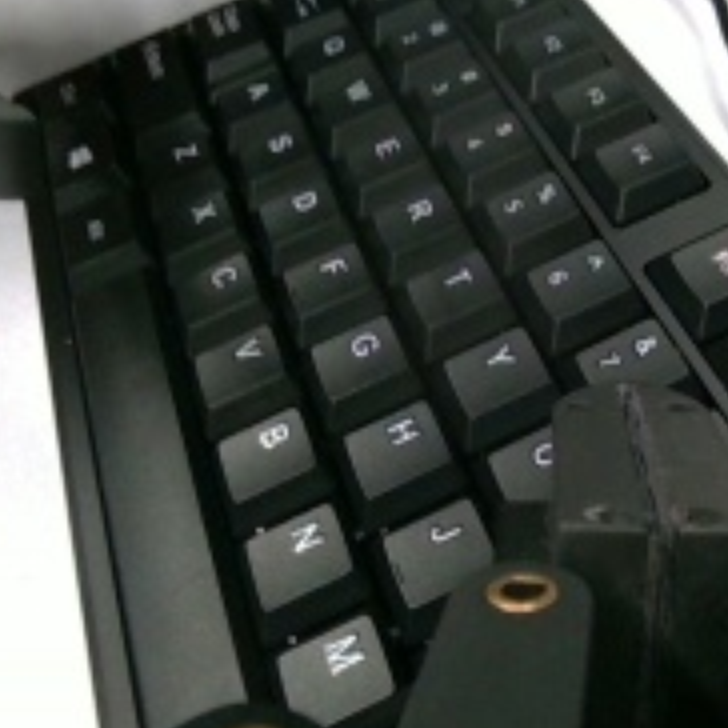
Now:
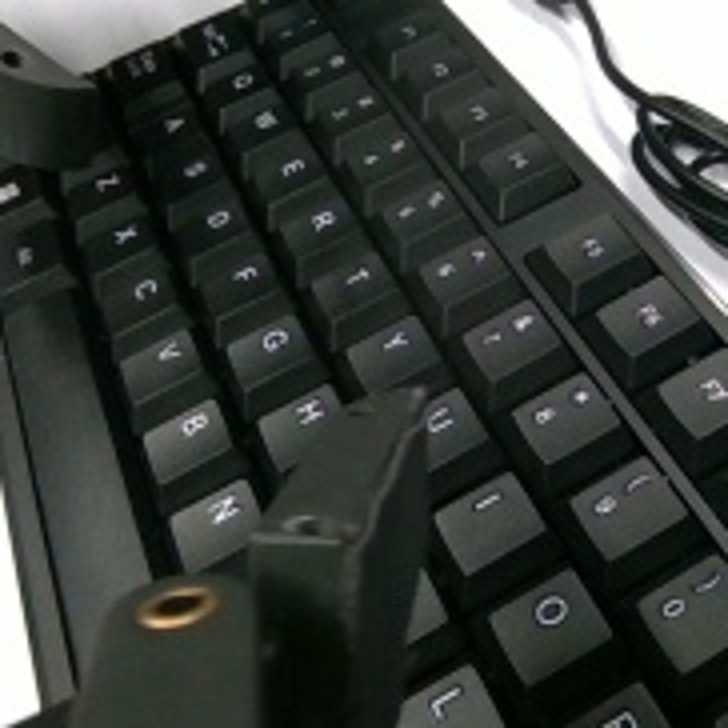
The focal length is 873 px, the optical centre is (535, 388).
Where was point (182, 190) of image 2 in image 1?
[265, 164]
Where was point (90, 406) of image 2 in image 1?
[162, 405]
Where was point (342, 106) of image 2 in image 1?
[442, 80]
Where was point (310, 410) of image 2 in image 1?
[402, 429]
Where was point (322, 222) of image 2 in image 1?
[418, 211]
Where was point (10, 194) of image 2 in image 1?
[81, 159]
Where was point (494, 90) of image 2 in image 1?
[611, 70]
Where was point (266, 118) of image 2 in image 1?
[358, 88]
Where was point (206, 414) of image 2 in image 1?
[287, 425]
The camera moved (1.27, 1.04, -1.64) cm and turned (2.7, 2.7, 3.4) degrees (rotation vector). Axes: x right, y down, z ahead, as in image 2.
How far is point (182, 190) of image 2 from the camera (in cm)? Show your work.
Same point in image 1: (265, 164)
Lens distortion: small
Corrected for the turn = (265, 164) rotated by (-2.7, -2.7, -3.4) degrees = (211, 222)
Parallax in y = 222 - 190 = 32 px
Pixels from centre = 222 - 388 = -166 px
Depth = (focal length × move down - pixels from centre × move ahead) / parallax = (873 × 1.04 - (-166) × (-1.64)) / 32 = (907.92 - 272.24) / 32 = 635.68 / 32 = 19.9 cm
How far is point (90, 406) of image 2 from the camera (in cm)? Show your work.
Same point in image 1: (162, 405)
Lens distortion: small
Corrected for the turn = (162, 405) rotated by (-2.7, -2.7, -3.4) degrees = (114, 471)
Parallax in y = 471 - 406 = 65 px
Pixels from centre = 471 - 388 = 83 px
Depth = (focal length × move down - pixels from centre × move ahead) / parallax = (873 × 1.04 - 83 × (-1.64)) / 65 = (907.92 - (-136.12)) / 65 = 1044.04 / 65 = 16.1 cm
